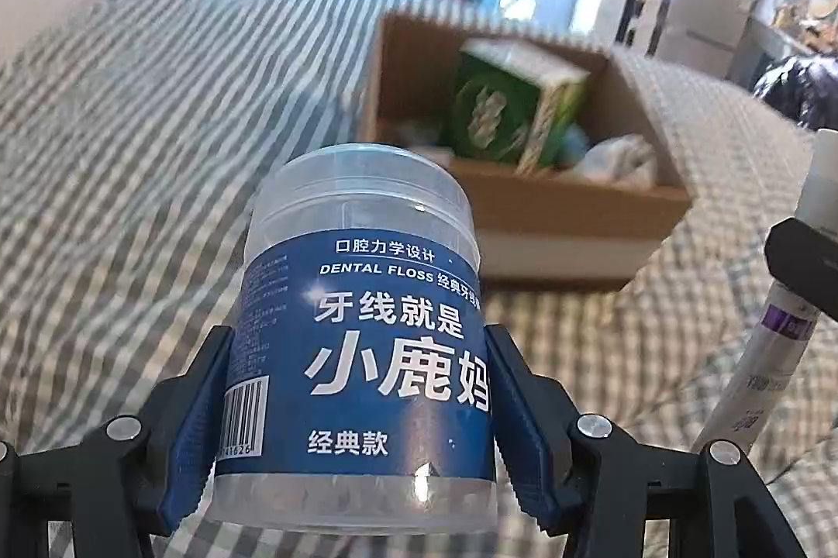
Input: The blue-labelled jar: how wide, in centimeters?
Output: 5.1cm
Input: Estimate the camera's range to the blue-labelled jar. I need it in centimeters.
Output: 7.8cm
Input: how far away is the brown cardboard box seen at column 544, row 226 from the camera in this shot
I need it in centimeters.
Output: 26.5cm
